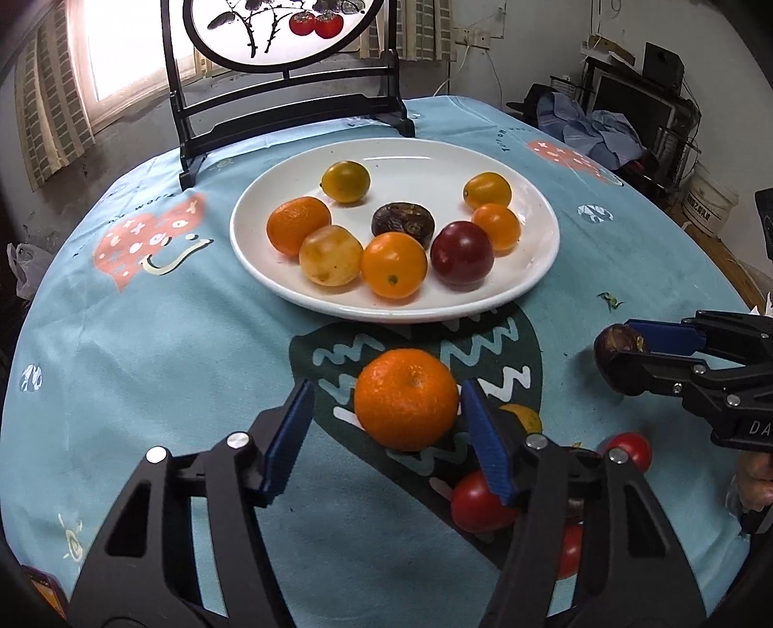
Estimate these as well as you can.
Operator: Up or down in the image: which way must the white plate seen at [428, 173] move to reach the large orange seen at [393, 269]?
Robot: down
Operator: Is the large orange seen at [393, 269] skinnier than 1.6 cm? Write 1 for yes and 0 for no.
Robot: 0
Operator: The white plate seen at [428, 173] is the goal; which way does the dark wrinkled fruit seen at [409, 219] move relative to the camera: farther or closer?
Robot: farther
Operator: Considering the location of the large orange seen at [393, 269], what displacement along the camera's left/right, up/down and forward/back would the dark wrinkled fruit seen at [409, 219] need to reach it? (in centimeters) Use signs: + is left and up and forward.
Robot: 1.2, -3.9, -3.8
